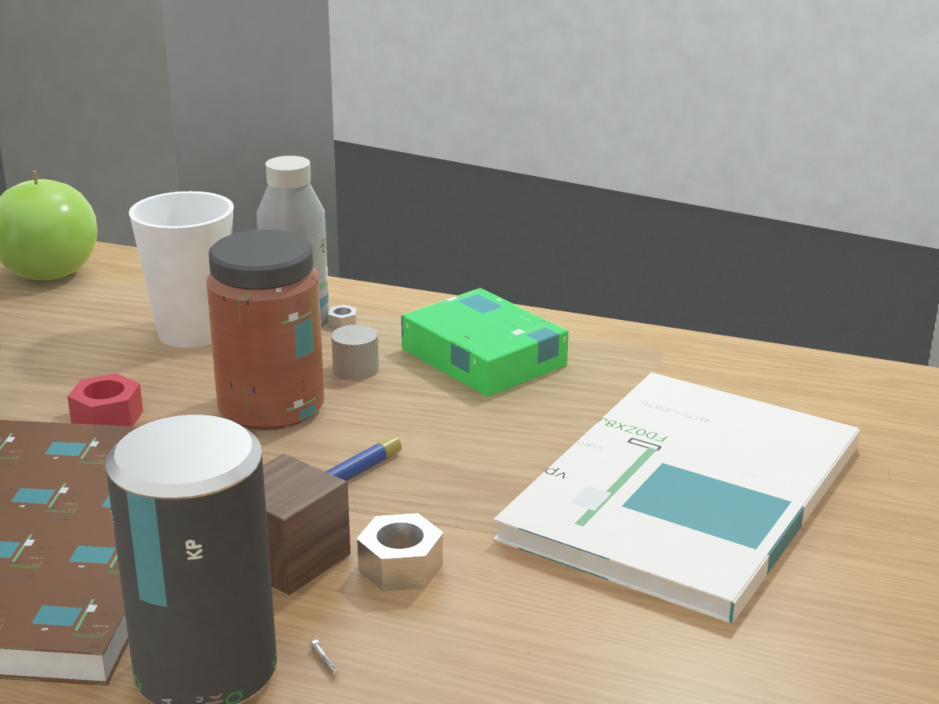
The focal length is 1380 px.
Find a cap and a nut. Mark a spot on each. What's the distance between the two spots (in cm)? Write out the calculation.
Cap: pixel (355, 352), depth ≈ 89.8 cm
Nut: pixel (106, 401), depth ≈ 83.7 cm
Gap across the image ≈ 15.0 cm
Depth gap = 89.8 − 83.7 = 6.1 cm
Distance = √(gap across the image² + depth gap²) = √(15.0² + 6.1²) = 16.2 cm
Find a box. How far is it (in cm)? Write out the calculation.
Pixel: (484, 341)
Opposite edges: (416, 309), (547, 372)
Span in pixels = √((547 − 416)² + (372 − 309)²) = 145 px
Physical span ≈ 10.1 cm
Distance from the camera = focal length × physical span / span in pixels = 1380 × 10.1 / 145 = 96.1 cm
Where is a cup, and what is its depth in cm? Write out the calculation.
Pixel: (180, 260)
Opposite edges: (181, 192), (181, 346)
Span in pixels = 346 − 192 = 154 px
Physical span ≈ 10.8 cm
Distance from the camera = focal length × physical span / span in pixels = 1380 × 10.8 / 154 = 96.8 cm
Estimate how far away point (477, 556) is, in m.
0.730
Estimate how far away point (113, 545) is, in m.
0.705
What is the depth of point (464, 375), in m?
0.900
